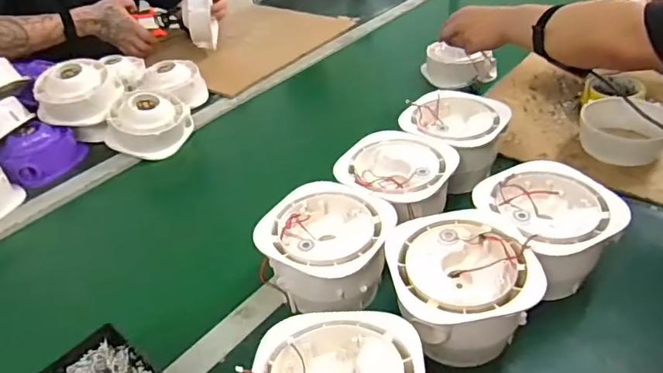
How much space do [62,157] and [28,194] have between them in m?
0.083

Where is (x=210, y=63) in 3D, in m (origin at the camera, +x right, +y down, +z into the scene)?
(-0.288, -0.292, 1.202)

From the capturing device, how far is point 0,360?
84.0cm

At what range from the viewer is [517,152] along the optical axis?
2.659 ft

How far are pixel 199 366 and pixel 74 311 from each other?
0.523 meters

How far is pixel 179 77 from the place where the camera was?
3.337ft

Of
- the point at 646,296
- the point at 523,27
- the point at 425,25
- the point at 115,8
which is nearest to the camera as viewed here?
the point at 646,296

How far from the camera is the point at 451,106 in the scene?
766 millimetres

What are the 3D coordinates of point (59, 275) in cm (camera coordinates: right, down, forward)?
(-49.4, 16.2, 91.6)

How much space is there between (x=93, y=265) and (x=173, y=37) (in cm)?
59.2

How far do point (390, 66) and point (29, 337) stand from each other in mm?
1464

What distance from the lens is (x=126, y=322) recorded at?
99.3 cm

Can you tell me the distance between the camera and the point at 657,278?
0.560 meters

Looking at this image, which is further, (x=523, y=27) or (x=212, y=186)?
(x=212, y=186)

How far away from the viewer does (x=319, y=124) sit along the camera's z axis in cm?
217.7

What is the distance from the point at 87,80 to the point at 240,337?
0.604 meters

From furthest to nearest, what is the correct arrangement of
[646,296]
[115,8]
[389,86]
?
[389,86] > [115,8] > [646,296]

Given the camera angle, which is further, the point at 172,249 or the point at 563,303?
the point at 172,249

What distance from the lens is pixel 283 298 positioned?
590 millimetres

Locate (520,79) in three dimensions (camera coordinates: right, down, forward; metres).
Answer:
(0.371, -0.211, 0.994)

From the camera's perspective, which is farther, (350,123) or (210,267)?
(350,123)

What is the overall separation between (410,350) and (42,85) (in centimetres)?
81.9

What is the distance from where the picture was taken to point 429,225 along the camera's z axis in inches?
21.65
